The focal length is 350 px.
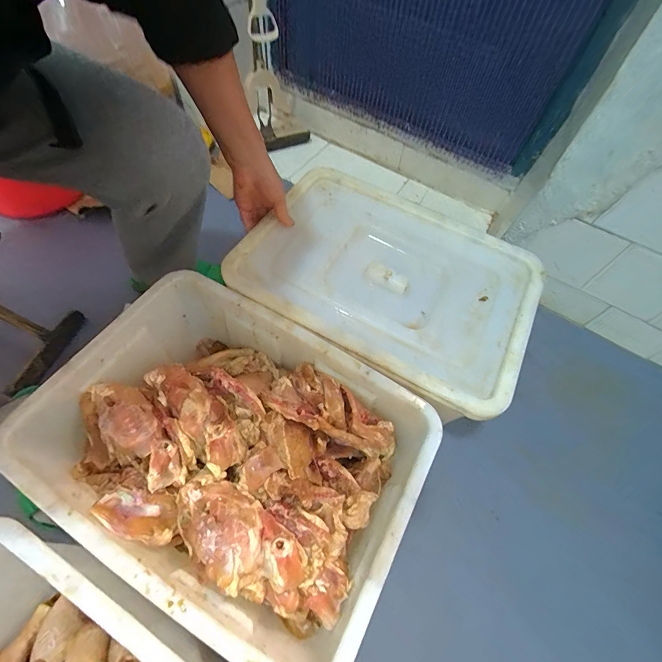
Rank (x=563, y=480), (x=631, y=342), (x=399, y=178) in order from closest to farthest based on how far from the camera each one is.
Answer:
(x=563, y=480) < (x=631, y=342) < (x=399, y=178)

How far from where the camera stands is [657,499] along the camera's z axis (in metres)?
0.630

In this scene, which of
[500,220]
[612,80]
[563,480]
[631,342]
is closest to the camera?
[612,80]

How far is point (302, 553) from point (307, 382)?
21.9 centimetres

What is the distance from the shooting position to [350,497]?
1.552 feet

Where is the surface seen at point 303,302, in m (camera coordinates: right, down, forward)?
(-0.044, -0.046, 0.549)

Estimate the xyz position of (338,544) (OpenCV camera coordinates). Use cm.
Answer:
(0.9, 25.9, 42.0)

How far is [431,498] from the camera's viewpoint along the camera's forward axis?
0.655 meters

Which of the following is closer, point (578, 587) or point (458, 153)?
point (578, 587)

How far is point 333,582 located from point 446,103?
1.099 metres

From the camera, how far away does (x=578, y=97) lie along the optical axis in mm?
718

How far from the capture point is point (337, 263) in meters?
0.614

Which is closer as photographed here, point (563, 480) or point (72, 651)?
point (72, 651)

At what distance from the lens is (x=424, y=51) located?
2.914ft

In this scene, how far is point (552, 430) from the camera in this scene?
0.705m

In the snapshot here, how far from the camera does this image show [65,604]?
498 mm

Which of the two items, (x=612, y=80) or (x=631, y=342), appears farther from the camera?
(x=631, y=342)

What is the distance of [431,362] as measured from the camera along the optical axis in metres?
0.516

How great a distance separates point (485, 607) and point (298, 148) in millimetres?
1258

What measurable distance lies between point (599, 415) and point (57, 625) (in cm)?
98.3

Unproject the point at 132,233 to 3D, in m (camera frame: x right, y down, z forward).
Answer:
(-0.321, -0.158, 0.560)

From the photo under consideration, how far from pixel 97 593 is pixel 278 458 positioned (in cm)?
21.9

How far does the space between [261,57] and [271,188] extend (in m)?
0.621
